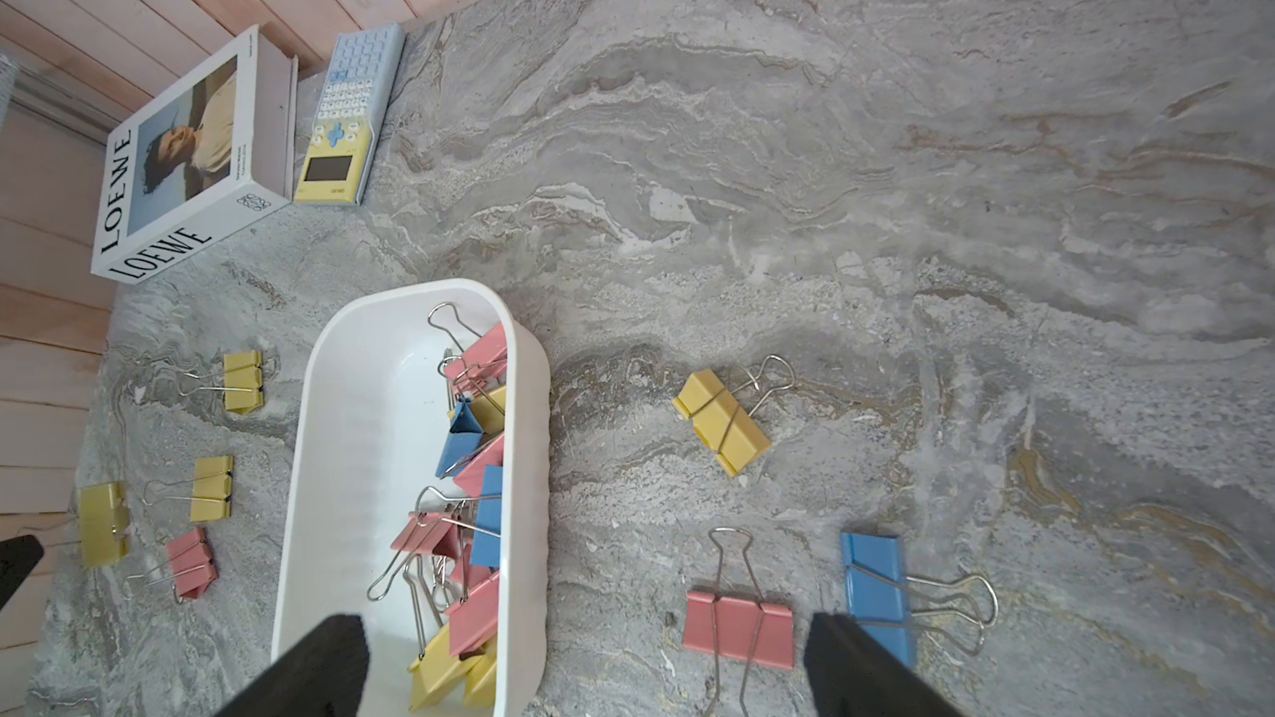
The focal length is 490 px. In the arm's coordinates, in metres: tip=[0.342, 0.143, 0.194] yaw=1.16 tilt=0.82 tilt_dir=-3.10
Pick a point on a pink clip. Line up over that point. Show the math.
Pink clip: pixel (774, 653)
Spot straight below the gripper: (738, 552)
Offset right in the image ≈ 0.016 m
Offset up in the image ≈ -0.041 m
Image right, in the arm's axes = (cos(yaw), sin(yaw)) = (cos(1.16), sin(1.16)) = (0.399, 0.917)
Image up, in the arm's axes = (-sin(yaw), cos(yaw)) = (-0.917, 0.399)
Move = offset right × image right + offset up × image up = 0.016 × (0.399, 0.917) + (-0.041) × (-0.917, 0.399) = (0.044, -0.002) m
Target = tip + move = (0.342, 0.143) + (0.044, -0.002) = (0.386, 0.141) m
Length of the move = √(0.044² + (-0.002)²) = 0.044 m
Lined up already (within 0.02 m)? 0.044 ≥ 0.02, so no
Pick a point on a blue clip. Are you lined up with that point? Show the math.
Blue clip: pixel (866, 551)
Spot straight below the gripper: (738, 552)
Offset right in the image ≈ 0.060 m
Offset up in the image ≈ 0.003 m
Image right, in the arm's axes = (cos(yaw), sin(yaw)) = (cos(1.16), sin(1.16)) = (0.399, 0.917)
Image up, in the arm's axes = (-sin(yaw), cos(yaw)) = (-0.917, 0.399)
Move = offset right × image right + offset up × image up = 0.060 × (0.399, 0.917) + 0.003 × (-0.917, 0.399) = (0.021, 0.056) m
Target = tip + move = (0.342, 0.143) + (0.021, 0.056) = (0.363, 0.199) m
Length of the move = √(0.021² + 0.056²) = 0.060 m
Lined up (within 0.02 m)? 0.060 ≥ 0.02, so no
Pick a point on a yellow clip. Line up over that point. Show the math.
Yellow clip: pixel (437, 671)
Spot straight below the gripper: (738, 552)
Offset right in the image ≈ -0.171 m
Offset up in the image ≈ -0.068 m
Image right, in the arm's axes = (cos(yaw), sin(yaw)) = (cos(1.16), sin(1.16)) = (0.399, 0.917)
Image up, in the arm's axes = (-sin(yaw), cos(yaw)) = (-0.917, 0.399)
Move = offset right × image right + offset up × image up = -0.171 × (0.399, 0.917) + (-0.068) × (-0.917, 0.399) = (-0.006, -0.184) m
Target = tip + move = (0.342, 0.143) + (-0.006, -0.184) = (0.336, -0.041) m
Length of the move = √((-0.006)² + (-0.184)²) = 0.184 m
Lined up already (within 0.02 m)? 0.184 ≥ 0.02, so no
